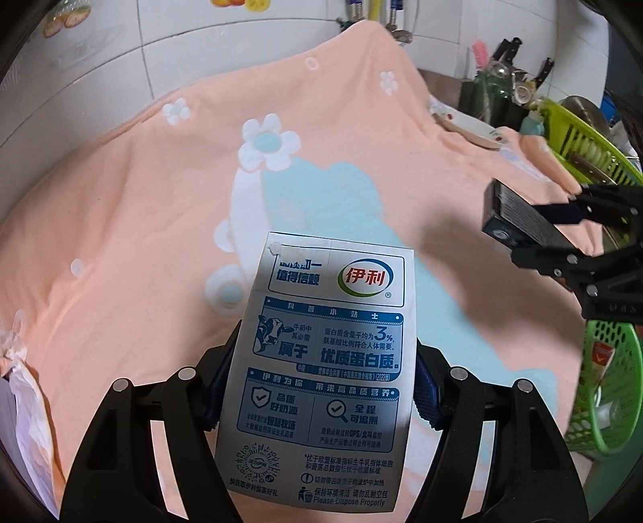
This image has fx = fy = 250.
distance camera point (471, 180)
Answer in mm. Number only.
305
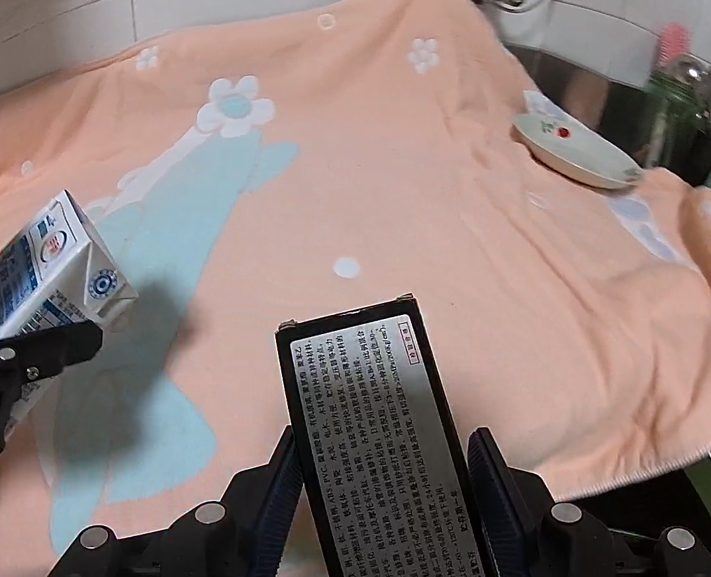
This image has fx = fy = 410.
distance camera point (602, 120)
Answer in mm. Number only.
524
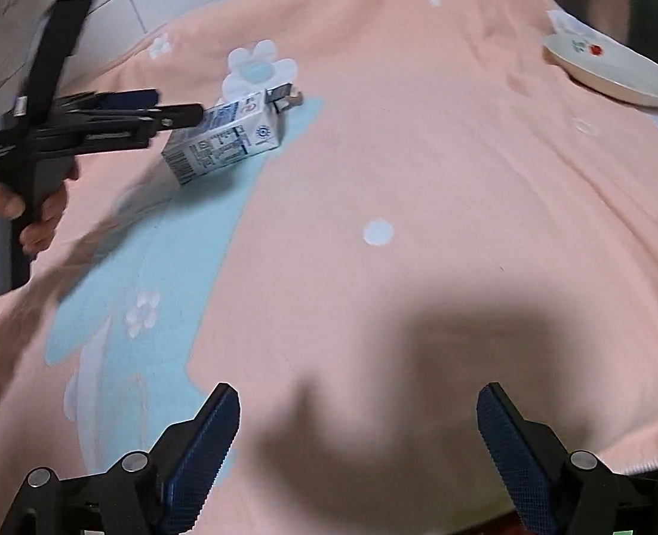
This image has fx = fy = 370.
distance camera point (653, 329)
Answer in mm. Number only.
130
